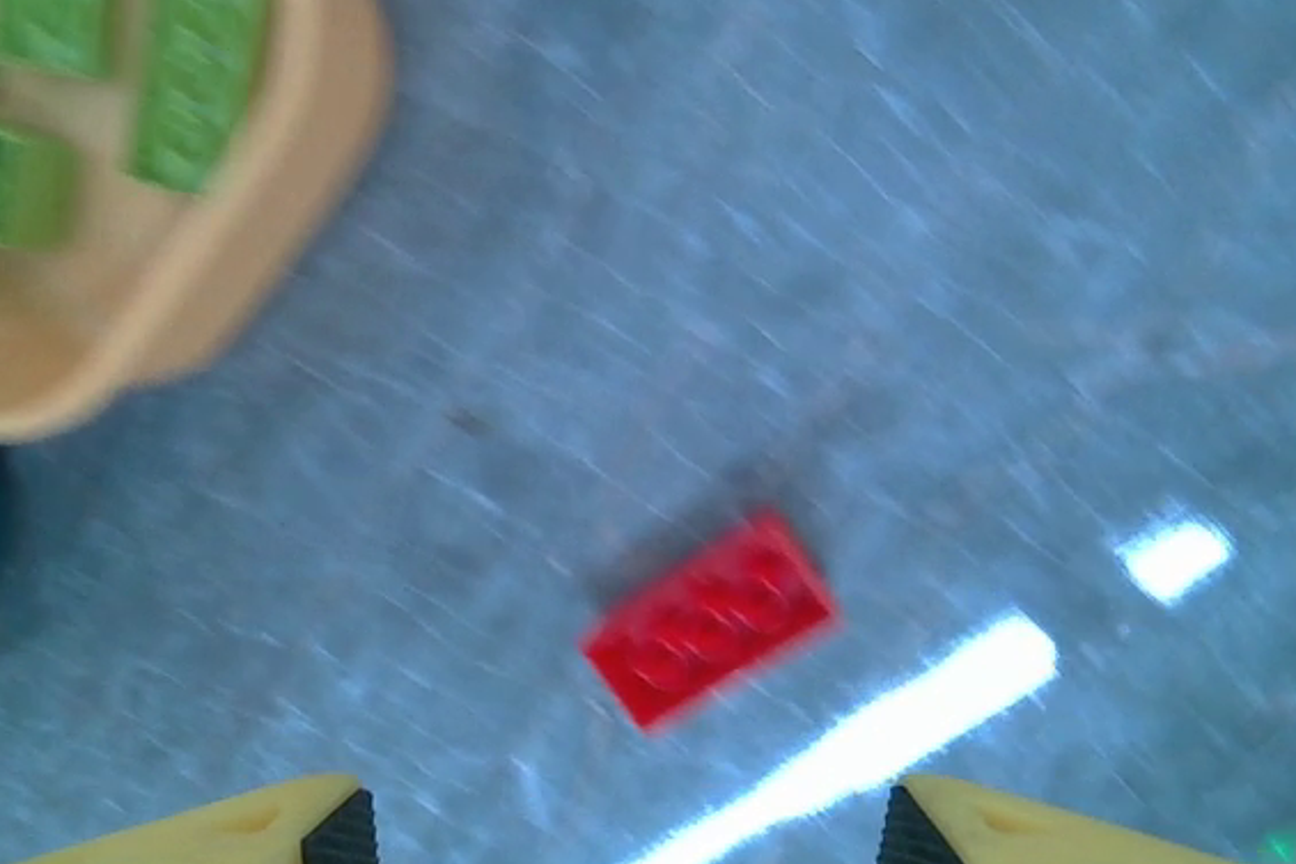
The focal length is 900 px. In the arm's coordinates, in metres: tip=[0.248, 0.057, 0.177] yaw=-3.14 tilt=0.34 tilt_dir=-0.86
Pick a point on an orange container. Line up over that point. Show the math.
Orange container: pixel (5, 342)
Going straight down, the gripper lands at: (758, 493)
Error right in the image ≈ -0.202 m
Error up in the image ≈ 0.042 m
Image right, in the arm's axes = (cos(yaw), sin(yaw)) = (cos(-3.14), sin(-3.14)) = (-1.000, -0.002)
Image up, in the arm's axes = (-sin(yaw), cos(yaw)) = (0.002, -1.000)
Move = error right * image right + error up * image up = -0.202 * (-1.000, -0.002) + 0.042 * (0.002, -1.000) = (0.202, -0.042) m
Target = tip + move = (0.248, 0.057) + (0.202, -0.042) = (0.450, 0.015) m
Length of the move = sqrt(0.202^2 + (-0.042)^2) = 0.206 m
Lined up before the move (within 0.02 m)? 0.206 >= 0.02, so no
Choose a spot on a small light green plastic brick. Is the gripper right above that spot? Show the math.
Small light green plastic brick: pixel (209, 17)
Going straight down, the gripper lands at: (758, 493)
Error right in the image ≈ -0.148 m
Error up in the image ≈ 0.128 m
Image right, in the arm's axes = (cos(yaw), sin(yaw)) = (cos(-3.14), sin(-3.14)) = (-1.000, -0.002)
Image up, in the arm's axes = (-sin(yaw), cos(yaw)) = (0.002, -1.000)
Move = error right * image right + error up * image up = -0.148 * (-1.000, -0.002) + 0.128 * (0.002, -1.000) = (0.148, -0.128) m
Target = tip + move = (0.248, 0.057) + (0.148, -0.128) = (0.396, -0.071) m
Length of the move = sqrt(0.148^2 + (-0.128)^2) = 0.196 m
Lined up (within 0.02 m)? 0.196 >= 0.02, so no
